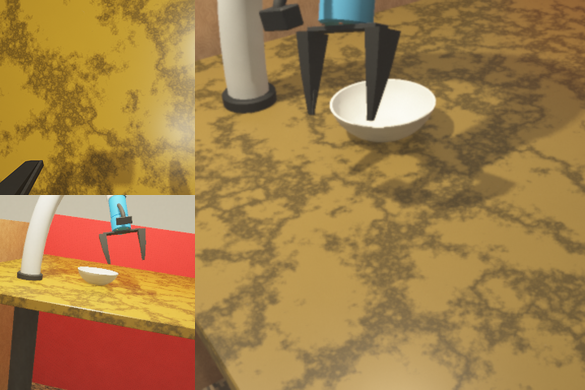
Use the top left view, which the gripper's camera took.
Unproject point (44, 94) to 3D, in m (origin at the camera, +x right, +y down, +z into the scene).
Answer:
(-0.073, -0.004, 0.280)

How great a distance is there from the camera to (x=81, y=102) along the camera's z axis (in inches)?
10.11

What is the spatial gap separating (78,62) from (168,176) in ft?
0.595

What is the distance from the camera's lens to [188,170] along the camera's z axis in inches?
7.98

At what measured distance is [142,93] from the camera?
0.734ft

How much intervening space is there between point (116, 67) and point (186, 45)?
0.087m

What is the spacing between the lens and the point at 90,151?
0.252m

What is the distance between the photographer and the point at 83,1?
25.5 centimetres

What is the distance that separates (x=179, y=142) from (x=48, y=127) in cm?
17.5

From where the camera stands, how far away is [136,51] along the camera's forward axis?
0.743 ft

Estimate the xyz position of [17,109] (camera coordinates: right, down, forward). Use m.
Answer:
(-0.114, 0.017, 0.298)

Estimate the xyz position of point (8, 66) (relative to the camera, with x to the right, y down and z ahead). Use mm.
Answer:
(-129, -46, 305)

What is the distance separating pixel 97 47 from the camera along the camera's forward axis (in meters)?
0.248

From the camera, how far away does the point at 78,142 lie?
0.259 metres

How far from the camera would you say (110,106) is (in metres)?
0.240
